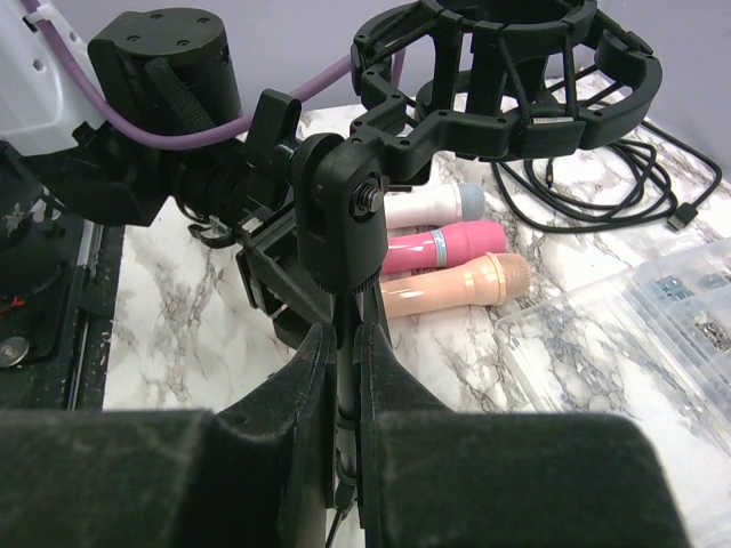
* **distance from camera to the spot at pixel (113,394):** 370 mm
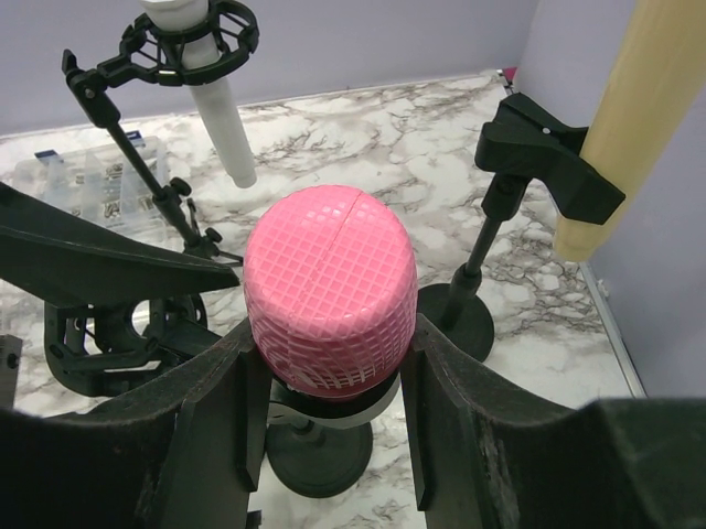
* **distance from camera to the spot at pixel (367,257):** 92 mm
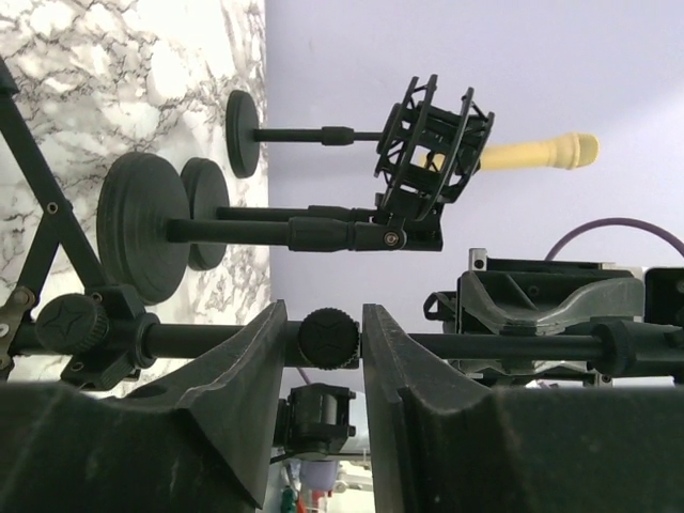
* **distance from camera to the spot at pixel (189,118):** 383 mm
